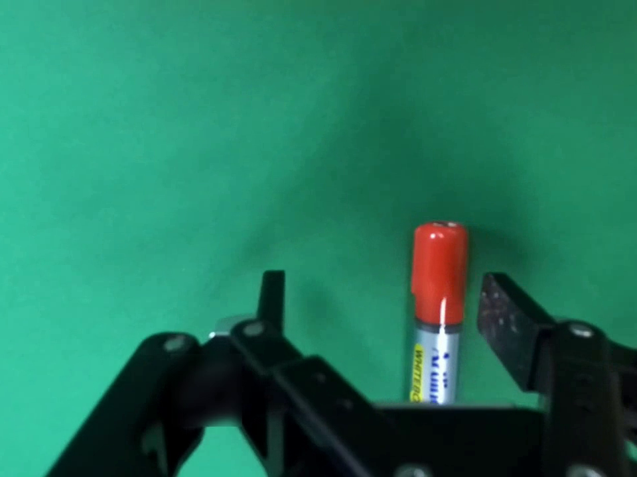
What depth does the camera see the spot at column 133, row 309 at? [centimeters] That's 19.9 centimeters.
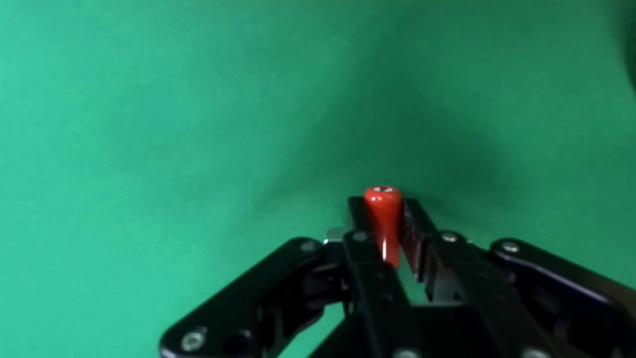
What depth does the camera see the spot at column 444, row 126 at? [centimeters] That's 16.7 centimeters.
